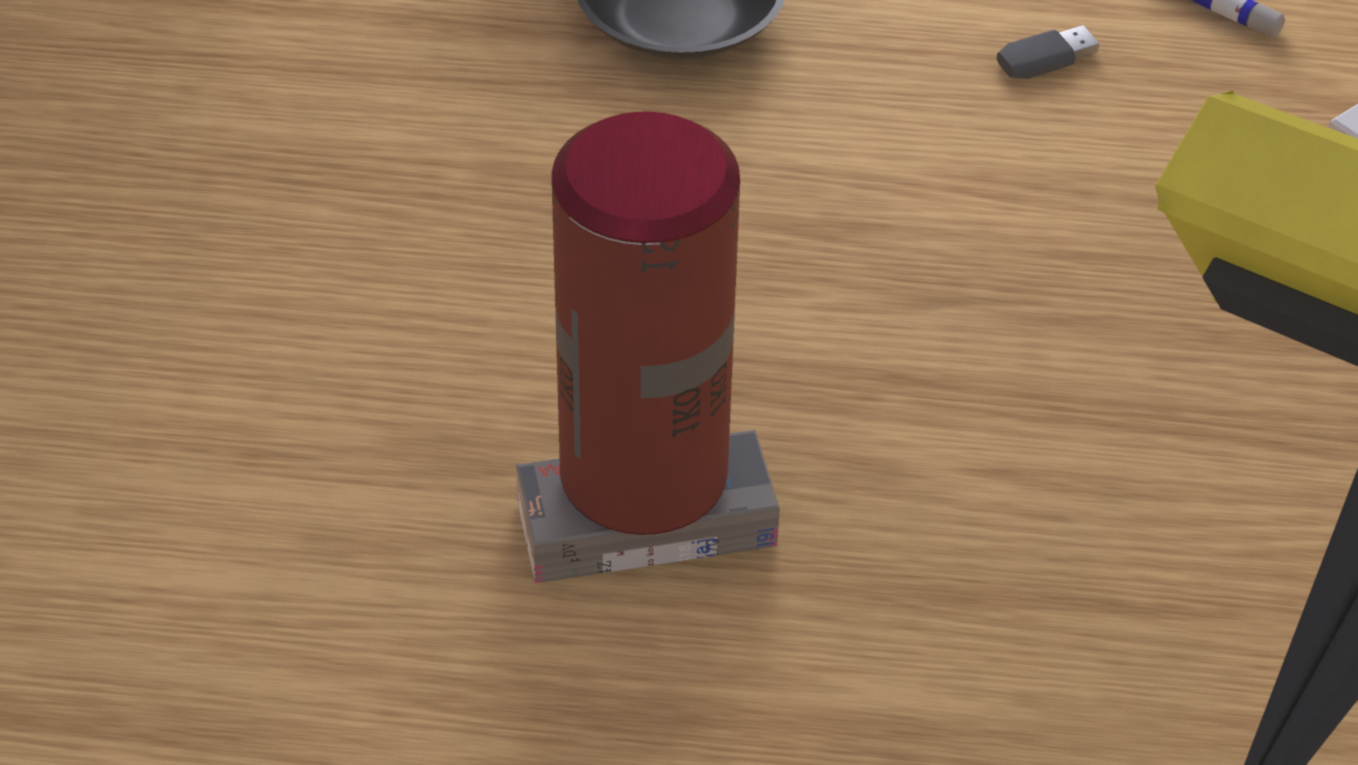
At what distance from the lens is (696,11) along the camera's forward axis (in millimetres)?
1019

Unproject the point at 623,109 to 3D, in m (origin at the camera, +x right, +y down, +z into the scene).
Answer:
(-0.021, -0.102, 0.986)

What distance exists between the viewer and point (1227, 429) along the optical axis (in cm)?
88.0

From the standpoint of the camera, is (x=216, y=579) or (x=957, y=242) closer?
(x=216, y=579)

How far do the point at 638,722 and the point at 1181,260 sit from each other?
0.910ft

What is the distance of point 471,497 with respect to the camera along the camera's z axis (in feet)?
2.805

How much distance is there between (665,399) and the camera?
30.30 inches

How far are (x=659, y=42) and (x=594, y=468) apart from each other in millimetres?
261

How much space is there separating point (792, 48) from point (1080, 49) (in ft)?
0.359

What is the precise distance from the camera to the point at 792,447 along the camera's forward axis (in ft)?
2.860

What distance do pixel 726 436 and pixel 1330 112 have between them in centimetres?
31.7

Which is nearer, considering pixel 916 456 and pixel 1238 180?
pixel 1238 180

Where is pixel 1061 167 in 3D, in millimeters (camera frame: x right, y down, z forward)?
(140, -79, 967)

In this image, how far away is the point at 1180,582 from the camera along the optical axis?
2.740 ft

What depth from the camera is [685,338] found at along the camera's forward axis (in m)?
0.754

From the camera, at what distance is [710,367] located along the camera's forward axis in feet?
2.529
